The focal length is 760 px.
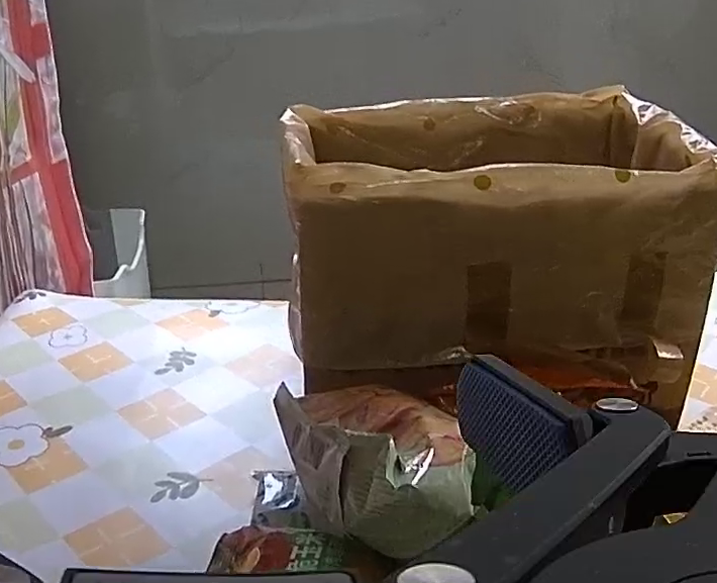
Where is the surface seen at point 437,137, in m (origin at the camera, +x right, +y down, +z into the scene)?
(0.069, -0.127, 0.630)

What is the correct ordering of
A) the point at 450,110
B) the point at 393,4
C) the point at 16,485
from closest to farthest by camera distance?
the point at 16,485, the point at 450,110, the point at 393,4

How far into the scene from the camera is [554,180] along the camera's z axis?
1.481ft

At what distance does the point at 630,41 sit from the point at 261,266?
42.60 inches

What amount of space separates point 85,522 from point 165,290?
140.1 centimetres

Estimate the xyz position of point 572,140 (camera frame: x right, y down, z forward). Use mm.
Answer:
(189, -125, 635)

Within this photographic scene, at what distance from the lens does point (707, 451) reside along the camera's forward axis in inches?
3.76

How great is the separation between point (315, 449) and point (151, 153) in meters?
1.402

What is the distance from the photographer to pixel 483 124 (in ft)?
2.063

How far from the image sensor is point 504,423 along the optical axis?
125mm

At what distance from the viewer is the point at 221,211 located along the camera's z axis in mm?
1777

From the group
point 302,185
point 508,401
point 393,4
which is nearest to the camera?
point 508,401

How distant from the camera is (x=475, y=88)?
172.5 centimetres

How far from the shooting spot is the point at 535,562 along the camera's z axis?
0.239ft

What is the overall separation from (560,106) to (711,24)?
1.428m

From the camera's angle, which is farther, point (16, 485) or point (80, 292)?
point (80, 292)

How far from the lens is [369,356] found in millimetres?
505

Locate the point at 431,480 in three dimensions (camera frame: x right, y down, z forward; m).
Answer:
(0.037, 0.091, 0.360)

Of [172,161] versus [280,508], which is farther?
[172,161]

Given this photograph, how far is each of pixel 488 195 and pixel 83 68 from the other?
137.5 cm

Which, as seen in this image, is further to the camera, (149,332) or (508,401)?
(149,332)

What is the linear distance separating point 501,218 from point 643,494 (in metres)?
0.369

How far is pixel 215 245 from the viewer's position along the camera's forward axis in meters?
1.816
